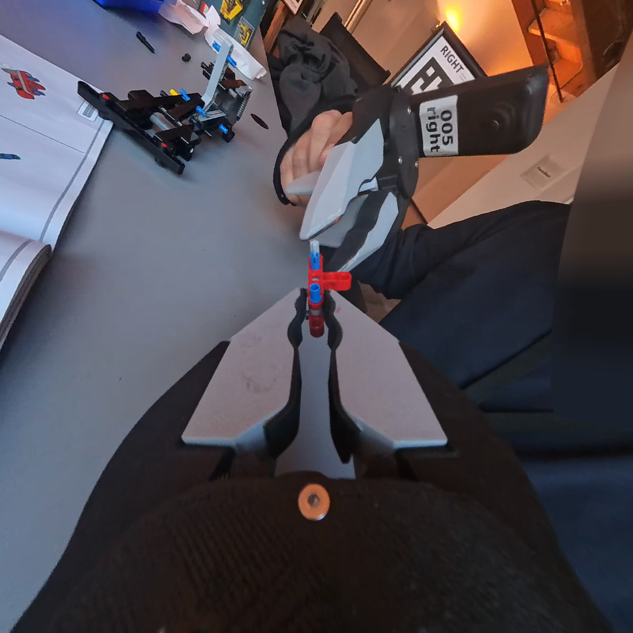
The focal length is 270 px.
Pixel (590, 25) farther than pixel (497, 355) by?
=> 2.93 metres
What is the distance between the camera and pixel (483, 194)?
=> 2.62 metres
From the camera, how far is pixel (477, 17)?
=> 4.22 metres
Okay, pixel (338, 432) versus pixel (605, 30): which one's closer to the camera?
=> Pixel (338, 432)
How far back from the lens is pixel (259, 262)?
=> 0.25 metres
